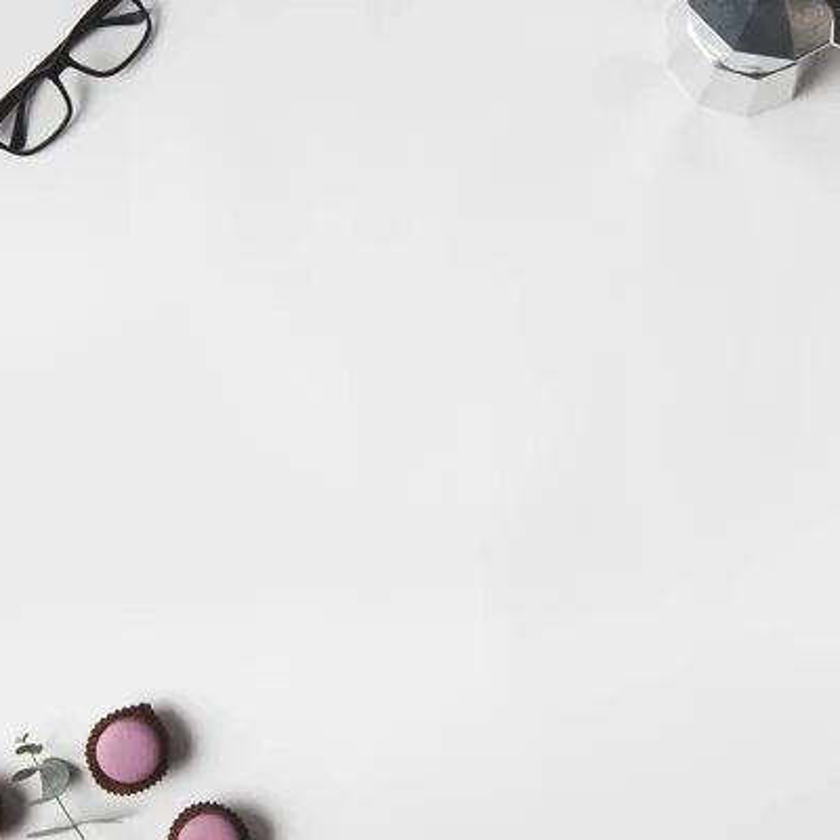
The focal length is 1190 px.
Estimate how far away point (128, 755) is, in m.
0.953
